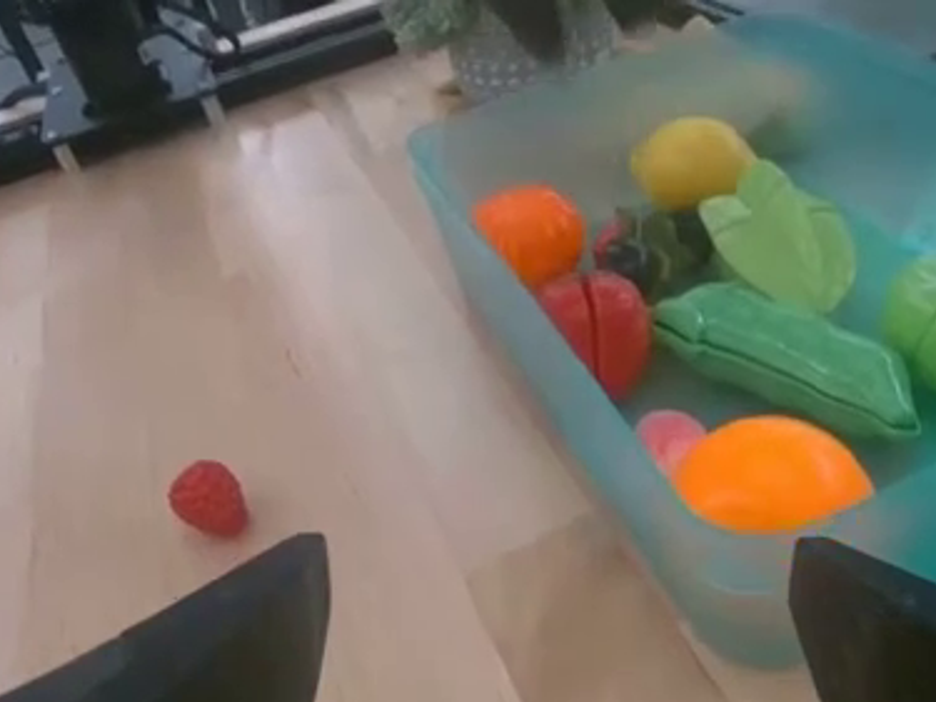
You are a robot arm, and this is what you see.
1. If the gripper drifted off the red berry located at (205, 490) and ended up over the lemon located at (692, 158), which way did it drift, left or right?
Right
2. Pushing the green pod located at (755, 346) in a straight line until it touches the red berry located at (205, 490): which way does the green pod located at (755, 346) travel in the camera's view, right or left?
Left
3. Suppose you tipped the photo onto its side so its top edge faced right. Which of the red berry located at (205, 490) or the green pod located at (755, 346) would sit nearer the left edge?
The red berry
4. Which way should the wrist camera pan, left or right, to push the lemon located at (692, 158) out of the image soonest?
Left
